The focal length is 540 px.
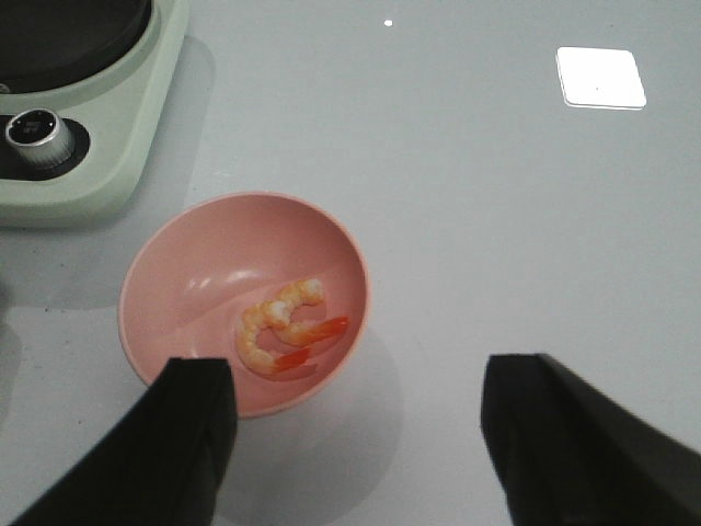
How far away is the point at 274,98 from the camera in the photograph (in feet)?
1.470

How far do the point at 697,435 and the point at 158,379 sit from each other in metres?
0.330

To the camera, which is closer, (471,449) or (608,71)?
(471,449)

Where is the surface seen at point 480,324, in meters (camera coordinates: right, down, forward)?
(0.085, 0.048, 0.346)

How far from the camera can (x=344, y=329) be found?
318 millimetres

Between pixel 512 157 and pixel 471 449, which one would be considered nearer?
pixel 471 449

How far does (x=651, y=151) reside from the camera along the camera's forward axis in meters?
0.423

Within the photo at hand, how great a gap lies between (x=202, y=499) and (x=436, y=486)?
9.52 inches

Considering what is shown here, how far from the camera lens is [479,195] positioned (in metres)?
0.399

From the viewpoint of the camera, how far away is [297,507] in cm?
29.1

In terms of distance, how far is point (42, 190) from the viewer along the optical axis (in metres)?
0.324

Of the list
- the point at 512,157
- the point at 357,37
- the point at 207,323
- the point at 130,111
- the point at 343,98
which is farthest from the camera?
the point at 357,37

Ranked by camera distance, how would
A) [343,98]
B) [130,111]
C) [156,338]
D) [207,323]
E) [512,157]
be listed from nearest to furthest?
[156,338] < [207,323] < [130,111] < [512,157] < [343,98]

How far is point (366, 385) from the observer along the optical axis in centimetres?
32.6

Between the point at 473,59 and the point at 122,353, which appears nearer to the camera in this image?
the point at 122,353

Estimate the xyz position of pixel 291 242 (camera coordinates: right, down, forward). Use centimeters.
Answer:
(-3.5, -0.5, 34.0)

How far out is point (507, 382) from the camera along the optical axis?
10.1 cm

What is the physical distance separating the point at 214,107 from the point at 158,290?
190 mm

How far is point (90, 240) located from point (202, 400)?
32.6 centimetres

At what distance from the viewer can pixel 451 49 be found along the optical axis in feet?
1.578

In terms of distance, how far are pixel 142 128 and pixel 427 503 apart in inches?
11.33

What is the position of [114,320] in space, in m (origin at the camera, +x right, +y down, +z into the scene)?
(-0.149, 0.045, 0.346)

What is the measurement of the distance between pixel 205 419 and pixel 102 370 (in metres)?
0.278
